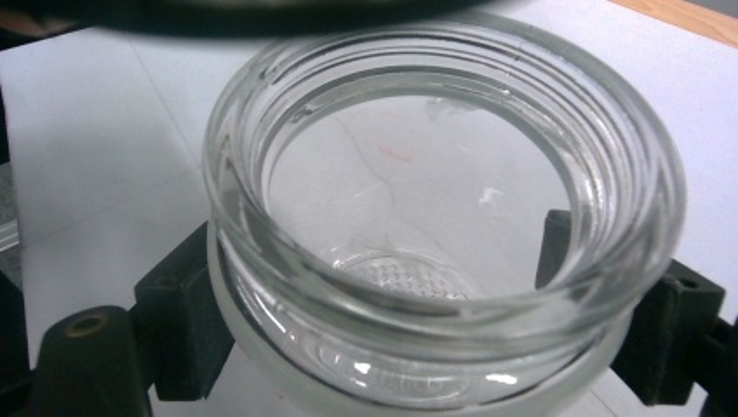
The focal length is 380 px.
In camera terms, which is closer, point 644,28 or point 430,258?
point 430,258

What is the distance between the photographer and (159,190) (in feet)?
0.79

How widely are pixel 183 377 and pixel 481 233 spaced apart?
0.549 ft

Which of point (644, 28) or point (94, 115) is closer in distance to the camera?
point (94, 115)

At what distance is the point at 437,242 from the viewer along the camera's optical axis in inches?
7.95

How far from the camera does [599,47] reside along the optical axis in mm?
312

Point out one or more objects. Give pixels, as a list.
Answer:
- clear glass jar (418,346)

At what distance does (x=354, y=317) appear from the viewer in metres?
0.06

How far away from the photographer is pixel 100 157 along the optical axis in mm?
260

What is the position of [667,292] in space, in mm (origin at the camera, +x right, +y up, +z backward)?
(53, -15, -67)

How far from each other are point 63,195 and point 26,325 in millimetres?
88

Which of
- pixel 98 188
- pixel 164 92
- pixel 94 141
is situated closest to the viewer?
pixel 98 188

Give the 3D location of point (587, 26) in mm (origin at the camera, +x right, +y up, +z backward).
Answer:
(195, 161, -333)

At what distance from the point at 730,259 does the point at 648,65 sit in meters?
0.18

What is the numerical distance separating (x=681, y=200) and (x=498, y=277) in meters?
0.11

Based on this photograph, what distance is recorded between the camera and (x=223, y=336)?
7.7cm

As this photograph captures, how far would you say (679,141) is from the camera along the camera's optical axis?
0.792ft

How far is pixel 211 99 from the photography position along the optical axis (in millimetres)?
294
